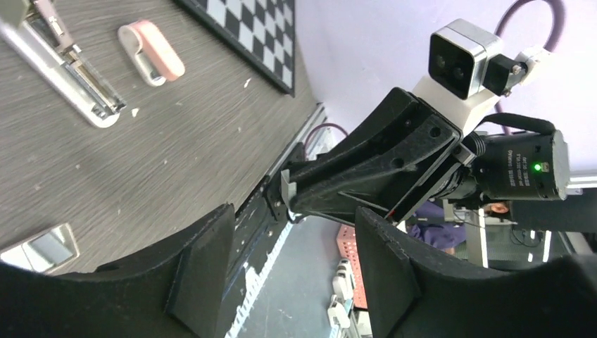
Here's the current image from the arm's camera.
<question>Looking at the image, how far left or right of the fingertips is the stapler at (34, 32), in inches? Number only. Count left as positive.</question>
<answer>7.5</answer>
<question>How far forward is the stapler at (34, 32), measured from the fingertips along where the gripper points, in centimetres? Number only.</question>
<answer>13.7</answer>
